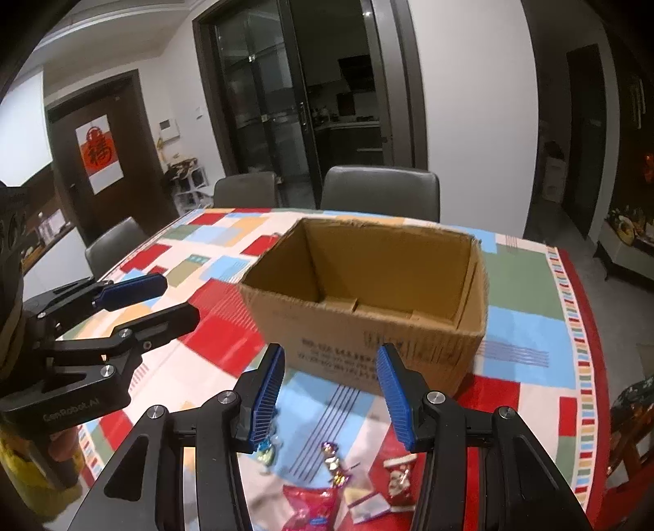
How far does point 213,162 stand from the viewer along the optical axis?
71.80 inches

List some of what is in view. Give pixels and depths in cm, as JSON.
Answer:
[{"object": "red packet", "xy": [399, 474], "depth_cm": 19.1}]

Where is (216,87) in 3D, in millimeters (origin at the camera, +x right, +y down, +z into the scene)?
(-891, -1521, 1389)

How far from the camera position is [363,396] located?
287 millimetres

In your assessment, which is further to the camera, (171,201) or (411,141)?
(171,201)

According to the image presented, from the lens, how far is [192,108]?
4.973ft

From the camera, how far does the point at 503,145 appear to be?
0.89 metres

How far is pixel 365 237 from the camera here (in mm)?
318

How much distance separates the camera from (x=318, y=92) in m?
3.06

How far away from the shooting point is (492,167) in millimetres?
995

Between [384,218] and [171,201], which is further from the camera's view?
[171,201]

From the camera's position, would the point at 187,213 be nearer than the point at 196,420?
No

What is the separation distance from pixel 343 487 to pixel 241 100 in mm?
2131

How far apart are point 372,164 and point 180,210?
8.228 ft

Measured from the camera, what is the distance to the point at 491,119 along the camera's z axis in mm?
841

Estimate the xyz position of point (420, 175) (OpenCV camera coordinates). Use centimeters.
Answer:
(24.8, -29.3, 62.3)

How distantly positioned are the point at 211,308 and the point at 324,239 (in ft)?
0.92

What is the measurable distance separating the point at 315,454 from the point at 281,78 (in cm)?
186.5
